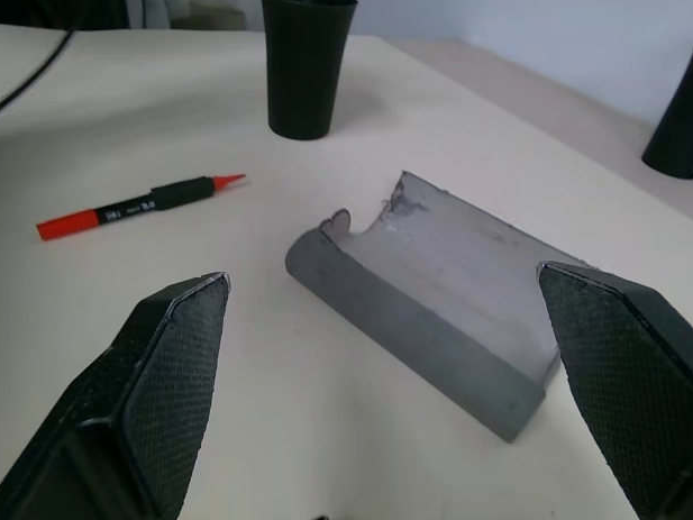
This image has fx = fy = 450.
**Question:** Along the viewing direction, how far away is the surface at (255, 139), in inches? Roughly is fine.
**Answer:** Roughly 16 inches from the viewpoint.

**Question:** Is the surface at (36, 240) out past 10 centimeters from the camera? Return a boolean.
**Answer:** true

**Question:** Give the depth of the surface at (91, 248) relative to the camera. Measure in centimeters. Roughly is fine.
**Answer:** I'd say 26 centimeters.

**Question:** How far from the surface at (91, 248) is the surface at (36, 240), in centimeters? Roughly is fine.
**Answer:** approx 3 centimeters

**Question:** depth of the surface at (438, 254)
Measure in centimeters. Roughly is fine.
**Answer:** That's 31 centimeters.

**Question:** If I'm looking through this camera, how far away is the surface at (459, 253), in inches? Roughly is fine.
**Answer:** Roughly 12 inches.

